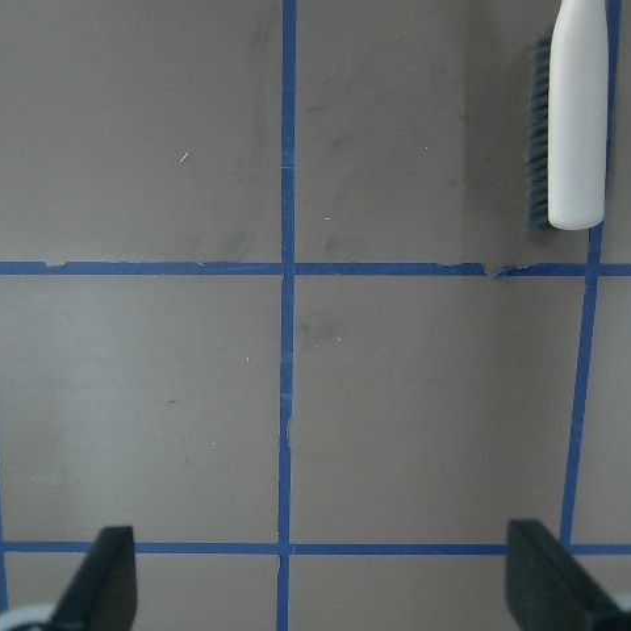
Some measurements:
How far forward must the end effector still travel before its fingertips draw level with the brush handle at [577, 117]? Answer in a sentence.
The fingertips would draw level with the brush handle at [577, 117] after a forward move of 254 millimeters.
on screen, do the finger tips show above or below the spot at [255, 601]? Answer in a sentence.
In the photo, the finger tips are above the spot at [255, 601].
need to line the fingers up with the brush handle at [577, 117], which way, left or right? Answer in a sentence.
The side of the gripper that the brush handle at [577, 117] is on is the right.
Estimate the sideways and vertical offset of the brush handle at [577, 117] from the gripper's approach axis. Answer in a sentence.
In the tool frame, pointing the fingers straight at the brush handle at [577, 117] calls for a shift of 184 millimeters right and 162 millimeters up.
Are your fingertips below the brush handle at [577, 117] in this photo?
Yes.
